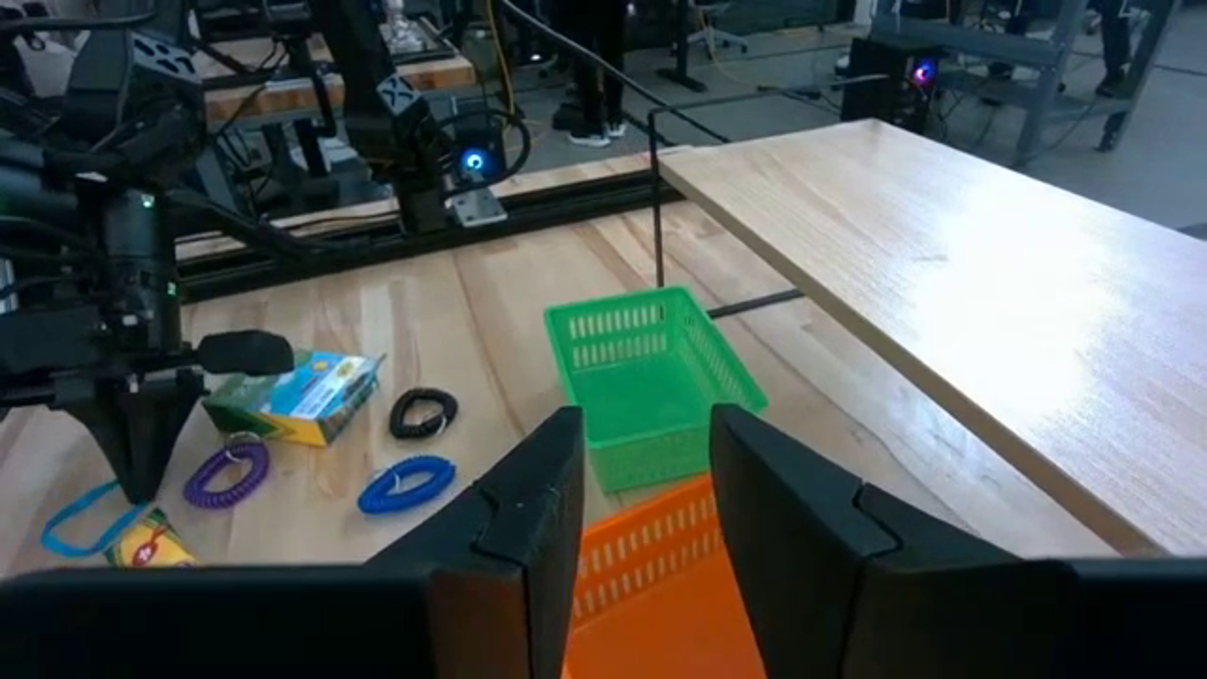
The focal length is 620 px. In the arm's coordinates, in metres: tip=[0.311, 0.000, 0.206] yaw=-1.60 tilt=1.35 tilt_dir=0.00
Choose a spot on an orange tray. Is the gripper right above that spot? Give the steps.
Orange tray: at (661, 625)
Where the gripper would land: (676, 666)
Offset right in the image ~ -0.004 m
Offset up in the image ~ 0.097 m
Image right, in the arm's axes = (cos(yaw), sin(yaw)) = (cos(-1.60), sin(-1.60)) = (-0.029, -1.000)
Image up, in the arm's axes = (-sin(yaw), cos(yaw)) = (1.000, -0.029)
Move = offset right * image right + offset up * image up = -0.004 * (-0.029, -1.000) + 0.097 * (1.000, -0.029) = (0.097, 0.001) m
Target = tip + move = (0.311, 0.000) + (0.097, 0.001) = (0.408, 0.001) m
Distance to move = sqrt(0.097**2 + 0.001**2) = 0.097 m
Lined up (within 0.02 m)? 0.097 >= 0.02, so no
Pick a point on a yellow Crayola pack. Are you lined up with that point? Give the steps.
Yellow Crayola pack: at (295, 406)
Where the gripper would land: (676, 666)
Offset right in the image ~ -0.245 m
Offset up in the image ~ 0.251 m
Image right, in the arm's axes = (cos(yaw), sin(yaw)) = (cos(-1.60), sin(-1.60)) = (-0.029, -1.000)
Image up, in the arm's axes = (-sin(yaw), cos(yaw)) = (1.000, -0.029)
Move = offset right * image right + offset up * image up = -0.245 * (-0.029, -1.000) + 0.251 * (1.000, -0.029) = (0.258, 0.238) m
Target = tip + move = (0.311, 0.000) + (0.258, 0.238) = (0.569, 0.238) m
Distance to move = sqrt(0.258**2 + 0.238**2) = 0.351 m
Lined up (within 0.02 m)? 0.351 >= 0.02, so no
